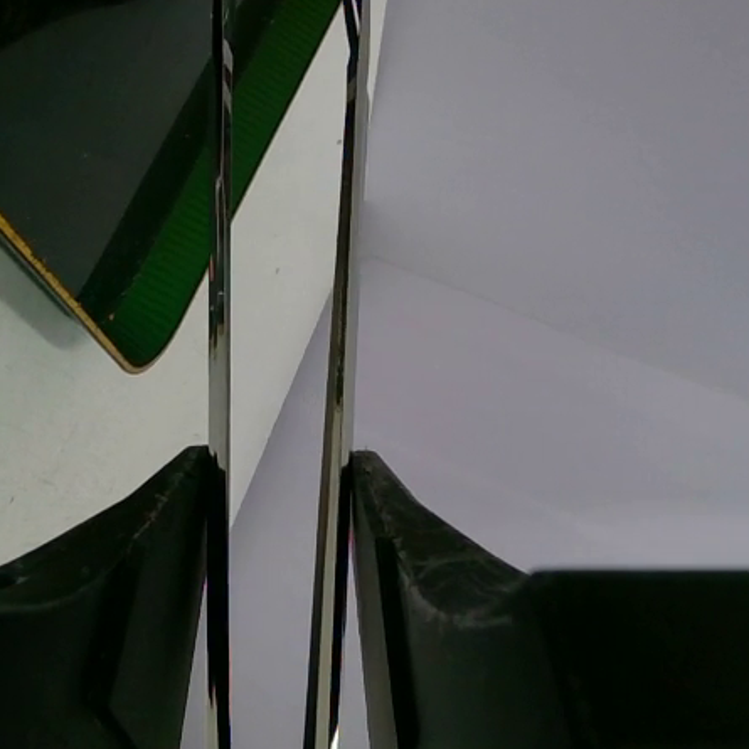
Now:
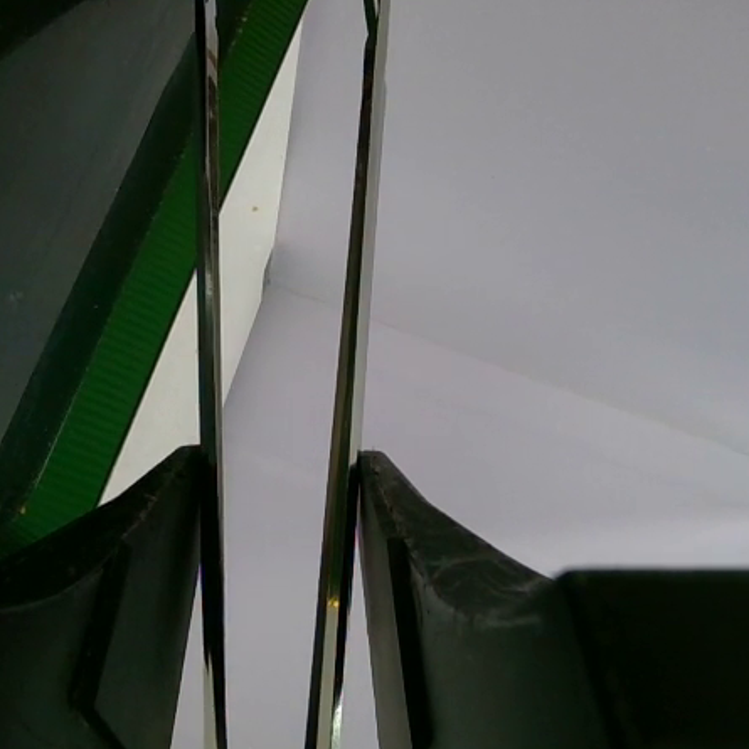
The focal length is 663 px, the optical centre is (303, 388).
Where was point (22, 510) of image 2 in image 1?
[111, 317]
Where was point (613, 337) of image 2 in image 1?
[706, 303]
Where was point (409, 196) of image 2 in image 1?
[495, 142]
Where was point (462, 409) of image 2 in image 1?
[540, 382]
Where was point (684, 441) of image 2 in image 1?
out of view
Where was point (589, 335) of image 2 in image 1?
[680, 301]
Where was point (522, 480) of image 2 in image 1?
[601, 457]
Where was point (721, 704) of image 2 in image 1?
on the gripper
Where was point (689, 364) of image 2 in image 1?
out of view
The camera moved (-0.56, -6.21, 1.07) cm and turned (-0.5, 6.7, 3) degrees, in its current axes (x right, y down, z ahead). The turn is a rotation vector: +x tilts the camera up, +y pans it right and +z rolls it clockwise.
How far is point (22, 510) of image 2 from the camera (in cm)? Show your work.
Same point in image 1: (111, 317)
Lens distortion: small
Without the rotation = (111, 317) rotated by (0.5, -6.7, -3) degrees = (20, 321)
Shift in y = 321 − 510 = -189 px
Pixels from centre = 321 − 388 = -67 px
Depth = (focal length × move down − pixels from centre × move ahead) / shift = (663 × (-6.21) − (-67) × 1.07) / (-189) = (-4117.23 − (-71.69)) / (-189) = -4045.54 / (-189) = 21.4 cm
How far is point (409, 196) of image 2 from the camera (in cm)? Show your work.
Same point in image 1: (495, 142)
Lens distortion: small
Without the rotation = (495, 142) rotated by (0.5, -6.7, -3) degrees = (401, 134)
Shift in y = 134 − 196 = -62 px
Pixels from centre = 134 − 388 = -254 px
Depth = (focal length × move down − pixels from centre × move ahead) / shift = (663 × (-6.21) − (-254) × 1.07) / (-62) = (-4117.23 − (-271.78)) / (-62) = -3845.45 / (-62) = 62.0 cm
